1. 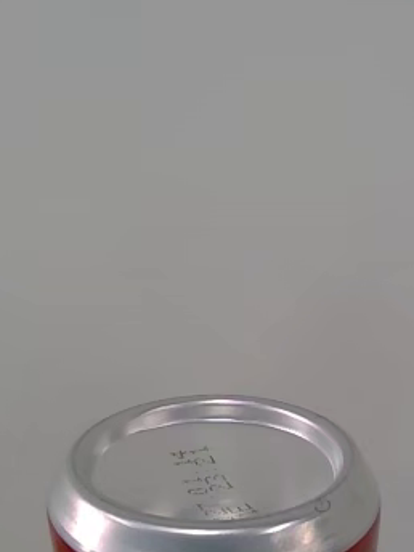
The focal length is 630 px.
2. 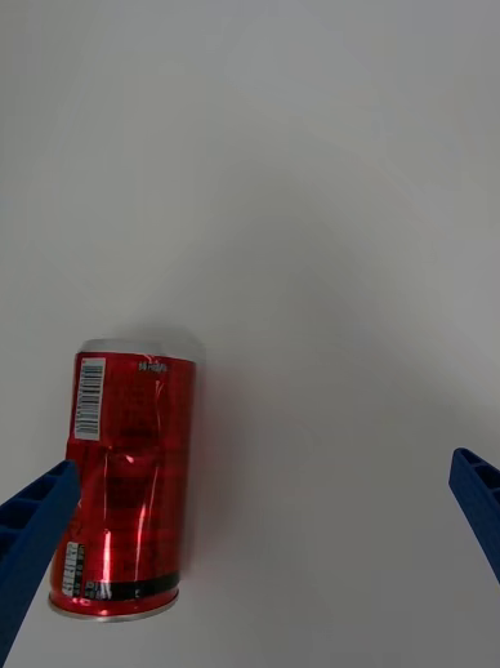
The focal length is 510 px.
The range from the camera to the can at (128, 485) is 19.4 cm.
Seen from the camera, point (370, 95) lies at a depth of 23.5 cm.
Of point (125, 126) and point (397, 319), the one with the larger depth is point (125, 126).
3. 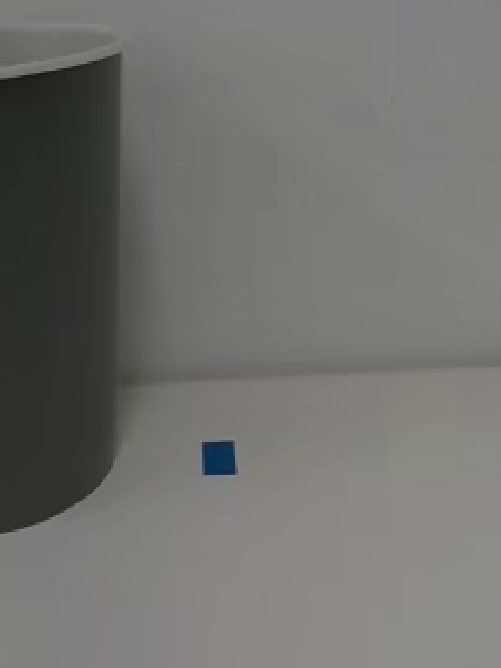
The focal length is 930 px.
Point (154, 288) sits 60.9 cm from the camera.
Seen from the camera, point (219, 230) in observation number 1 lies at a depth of 22.7 cm.
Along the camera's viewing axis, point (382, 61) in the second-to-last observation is 23.5 cm out.
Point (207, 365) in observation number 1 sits 24.1 cm from the camera.
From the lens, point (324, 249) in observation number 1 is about 22.0 cm away.
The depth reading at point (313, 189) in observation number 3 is 59.4 cm.
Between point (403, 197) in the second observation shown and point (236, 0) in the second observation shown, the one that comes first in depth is point (403, 197) in the second observation shown.
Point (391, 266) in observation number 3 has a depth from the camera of 62.0 cm.
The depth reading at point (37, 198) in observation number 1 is 24.0 cm.
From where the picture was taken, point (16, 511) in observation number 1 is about 28.3 cm away.
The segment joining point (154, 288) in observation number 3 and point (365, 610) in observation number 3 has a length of 27.3 cm.
